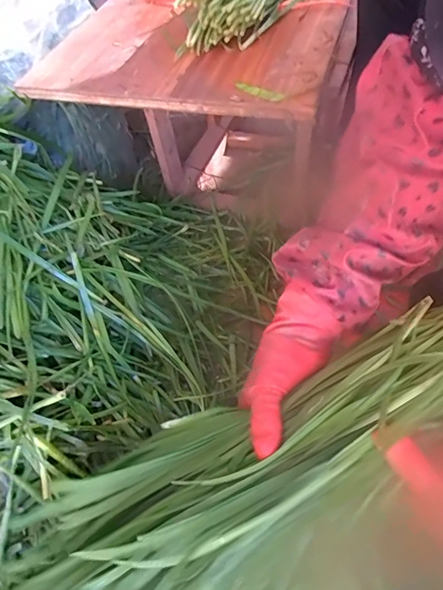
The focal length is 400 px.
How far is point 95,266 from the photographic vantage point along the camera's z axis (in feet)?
1.637

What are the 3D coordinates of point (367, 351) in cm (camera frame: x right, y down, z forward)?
(12.1, 4.6, 33.5)

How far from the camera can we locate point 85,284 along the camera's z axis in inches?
18.98

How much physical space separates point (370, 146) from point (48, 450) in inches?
15.18

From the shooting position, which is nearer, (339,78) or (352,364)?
(352,364)

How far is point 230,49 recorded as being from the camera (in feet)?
1.626

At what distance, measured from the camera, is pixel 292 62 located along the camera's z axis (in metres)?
0.467

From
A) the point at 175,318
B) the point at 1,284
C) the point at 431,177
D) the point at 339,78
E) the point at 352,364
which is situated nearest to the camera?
the point at 431,177

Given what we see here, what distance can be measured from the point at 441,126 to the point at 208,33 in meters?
0.335

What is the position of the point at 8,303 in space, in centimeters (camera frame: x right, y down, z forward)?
(-22.2, 0.9, 42.2)

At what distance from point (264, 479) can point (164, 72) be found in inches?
18.04

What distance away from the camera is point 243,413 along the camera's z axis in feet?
1.130

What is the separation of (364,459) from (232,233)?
0.485 metres

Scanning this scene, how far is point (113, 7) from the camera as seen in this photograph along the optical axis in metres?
0.625

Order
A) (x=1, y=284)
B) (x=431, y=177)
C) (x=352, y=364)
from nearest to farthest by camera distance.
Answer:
(x=431, y=177)
(x=352, y=364)
(x=1, y=284)

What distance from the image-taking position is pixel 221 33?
486mm

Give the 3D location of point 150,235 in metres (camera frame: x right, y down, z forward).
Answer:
(-0.110, -0.093, 0.624)

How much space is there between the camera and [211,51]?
0.500m

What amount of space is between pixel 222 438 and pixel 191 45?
459mm

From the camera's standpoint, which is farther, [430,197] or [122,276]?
[122,276]

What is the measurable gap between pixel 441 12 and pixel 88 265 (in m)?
0.415

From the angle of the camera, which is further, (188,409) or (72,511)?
(188,409)

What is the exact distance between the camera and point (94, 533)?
0.316 metres
